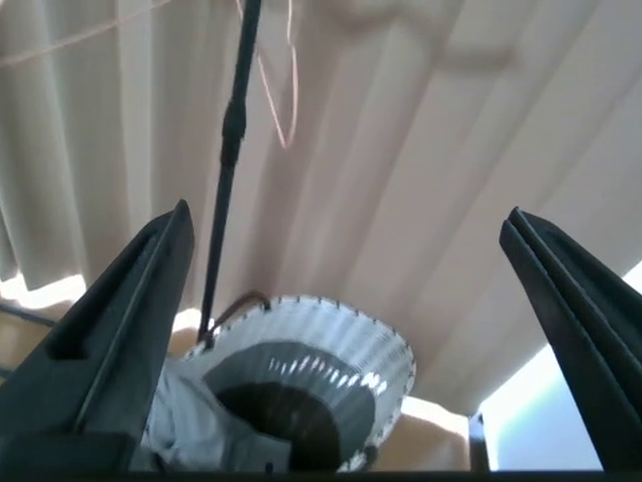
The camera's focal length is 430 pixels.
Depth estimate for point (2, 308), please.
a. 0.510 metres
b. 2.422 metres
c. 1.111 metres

c

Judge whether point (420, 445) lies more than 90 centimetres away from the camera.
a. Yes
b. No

a

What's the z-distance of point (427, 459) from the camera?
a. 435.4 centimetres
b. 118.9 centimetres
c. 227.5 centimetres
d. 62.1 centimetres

b

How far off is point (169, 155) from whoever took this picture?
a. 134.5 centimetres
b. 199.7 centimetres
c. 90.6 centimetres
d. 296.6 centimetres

c

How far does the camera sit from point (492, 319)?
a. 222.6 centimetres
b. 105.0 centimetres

b

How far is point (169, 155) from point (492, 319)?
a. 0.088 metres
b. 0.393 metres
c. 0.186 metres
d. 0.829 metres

d

